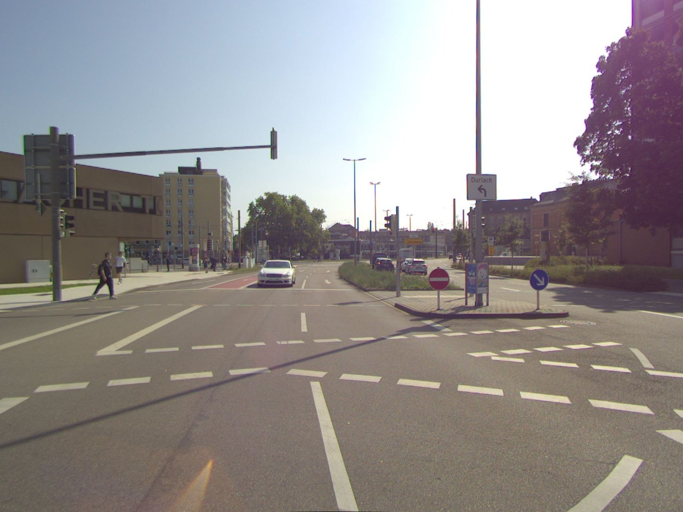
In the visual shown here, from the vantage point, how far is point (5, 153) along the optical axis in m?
24.9

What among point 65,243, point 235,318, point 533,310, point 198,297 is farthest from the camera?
point 65,243

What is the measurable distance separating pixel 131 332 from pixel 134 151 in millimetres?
10190

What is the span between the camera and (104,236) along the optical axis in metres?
29.7

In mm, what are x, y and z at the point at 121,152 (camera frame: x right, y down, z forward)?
(-8254, -3718, 15767)

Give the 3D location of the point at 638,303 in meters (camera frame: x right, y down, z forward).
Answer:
(10.15, 1.55, 14.38)

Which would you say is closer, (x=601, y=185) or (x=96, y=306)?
(x=96, y=306)

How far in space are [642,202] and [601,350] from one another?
26.4m

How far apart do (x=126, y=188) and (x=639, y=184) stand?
3400cm

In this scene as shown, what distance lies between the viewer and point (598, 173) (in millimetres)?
31307

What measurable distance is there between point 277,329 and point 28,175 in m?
13.5

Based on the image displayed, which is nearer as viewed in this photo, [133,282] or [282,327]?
[282,327]

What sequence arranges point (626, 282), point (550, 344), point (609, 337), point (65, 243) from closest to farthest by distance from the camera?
point (550, 344), point (609, 337), point (626, 282), point (65, 243)

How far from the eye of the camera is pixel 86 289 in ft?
61.2

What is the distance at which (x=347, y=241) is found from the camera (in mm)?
50073

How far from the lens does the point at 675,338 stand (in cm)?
800

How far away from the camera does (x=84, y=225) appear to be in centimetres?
2849

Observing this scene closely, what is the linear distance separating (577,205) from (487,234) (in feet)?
60.4

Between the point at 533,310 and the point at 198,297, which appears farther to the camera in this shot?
the point at 198,297

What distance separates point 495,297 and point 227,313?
956 cm

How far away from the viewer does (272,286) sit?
19662mm

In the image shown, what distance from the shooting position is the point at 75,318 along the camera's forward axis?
31.3 feet

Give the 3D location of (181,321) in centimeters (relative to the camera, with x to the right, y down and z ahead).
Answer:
(-359, 142, 941)
